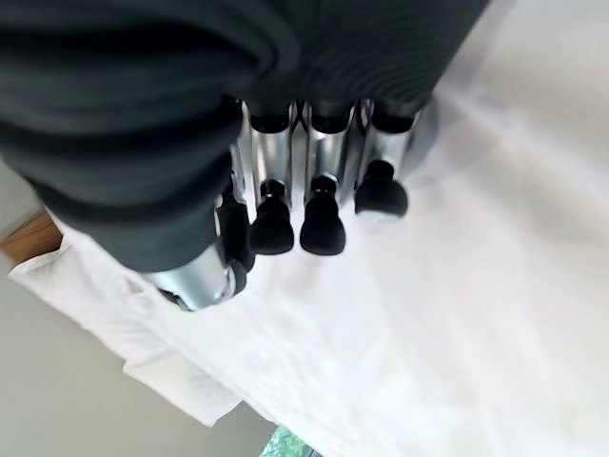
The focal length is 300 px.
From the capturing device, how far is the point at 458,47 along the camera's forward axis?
0.063m

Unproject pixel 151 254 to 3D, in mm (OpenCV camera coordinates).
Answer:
(-37, 3, 81)

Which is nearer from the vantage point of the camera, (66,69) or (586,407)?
(66,69)

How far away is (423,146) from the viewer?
11.9cm

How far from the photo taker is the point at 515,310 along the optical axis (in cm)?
13.6

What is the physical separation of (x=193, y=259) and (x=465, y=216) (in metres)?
0.109

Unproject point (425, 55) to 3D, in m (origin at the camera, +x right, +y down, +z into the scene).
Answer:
(0.028, -0.039, 0.063)

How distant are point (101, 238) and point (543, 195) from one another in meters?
0.138

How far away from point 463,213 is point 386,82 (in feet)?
0.258

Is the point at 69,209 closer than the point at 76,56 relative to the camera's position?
No

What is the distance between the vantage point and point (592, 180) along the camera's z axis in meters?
0.094

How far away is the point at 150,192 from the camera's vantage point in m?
0.064

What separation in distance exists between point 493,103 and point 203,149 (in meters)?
0.096

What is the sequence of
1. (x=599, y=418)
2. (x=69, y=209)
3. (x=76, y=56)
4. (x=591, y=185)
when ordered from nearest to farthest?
1. (x=76, y=56)
2. (x=69, y=209)
3. (x=591, y=185)
4. (x=599, y=418)

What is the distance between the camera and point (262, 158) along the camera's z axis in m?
0.099

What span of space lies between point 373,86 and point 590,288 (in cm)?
11.5

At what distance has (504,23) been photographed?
0.085m

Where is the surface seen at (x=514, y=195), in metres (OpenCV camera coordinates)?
(0.081, -0.017, 0.110)

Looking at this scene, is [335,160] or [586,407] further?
[586,407]

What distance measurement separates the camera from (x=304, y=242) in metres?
0.100

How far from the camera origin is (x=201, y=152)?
0.201ft

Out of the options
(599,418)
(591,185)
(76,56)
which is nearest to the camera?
(76,56)
